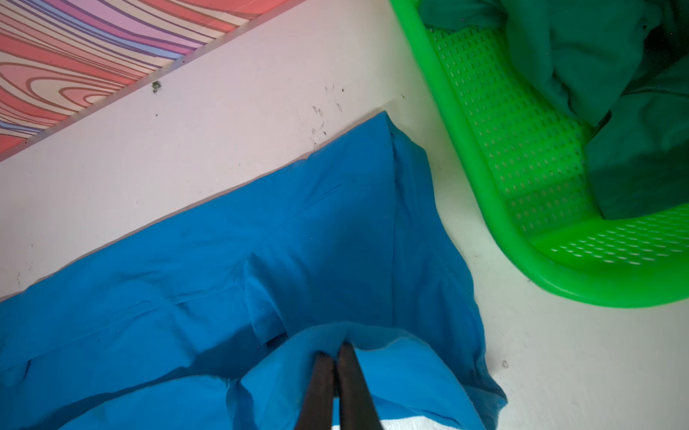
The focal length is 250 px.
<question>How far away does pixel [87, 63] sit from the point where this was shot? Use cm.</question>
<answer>34.8 centimeters</answer>
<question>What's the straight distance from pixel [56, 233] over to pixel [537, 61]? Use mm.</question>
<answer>623 millimeters</answer>
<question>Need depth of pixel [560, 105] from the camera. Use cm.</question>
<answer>22.7 centimeters</answer>
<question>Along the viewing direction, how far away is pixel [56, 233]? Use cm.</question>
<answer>34.7 centimeters</answer>
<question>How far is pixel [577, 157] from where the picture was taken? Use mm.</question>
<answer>239 millimeters</answer>
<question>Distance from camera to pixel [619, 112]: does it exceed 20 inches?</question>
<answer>No</answer>
